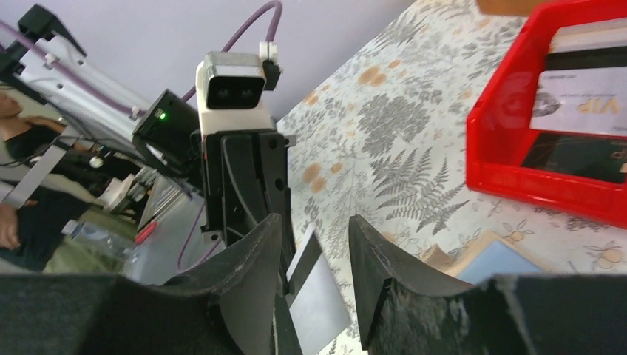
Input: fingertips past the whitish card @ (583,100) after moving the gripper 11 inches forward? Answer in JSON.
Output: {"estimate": true}
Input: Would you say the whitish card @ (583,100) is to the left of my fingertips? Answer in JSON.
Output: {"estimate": false}
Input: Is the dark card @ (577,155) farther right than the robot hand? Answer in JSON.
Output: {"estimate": true}
